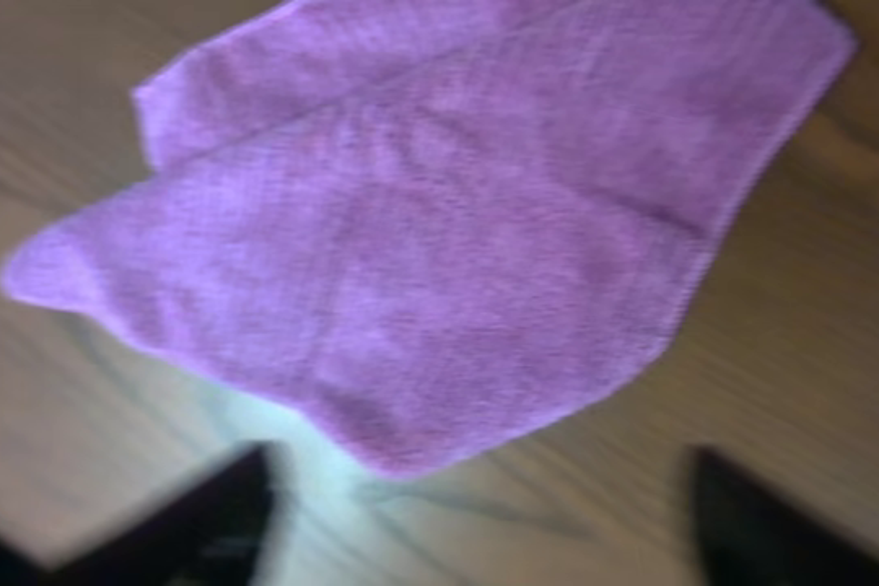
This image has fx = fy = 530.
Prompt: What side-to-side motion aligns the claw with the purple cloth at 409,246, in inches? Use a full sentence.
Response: The arm's lateral step to align the jaws with the purple cloth at 409,246 is 1.2 in left.

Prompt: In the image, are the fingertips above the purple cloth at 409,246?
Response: No.

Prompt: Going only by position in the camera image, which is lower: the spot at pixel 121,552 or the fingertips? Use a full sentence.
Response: The spot at pixel 121,552 is lower in the camera image.

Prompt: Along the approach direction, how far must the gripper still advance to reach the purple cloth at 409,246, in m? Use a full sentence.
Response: Along the gripper's pointing direction, the purple cloth at 409,246 lies ahead of the fingertips by 0.145 m.

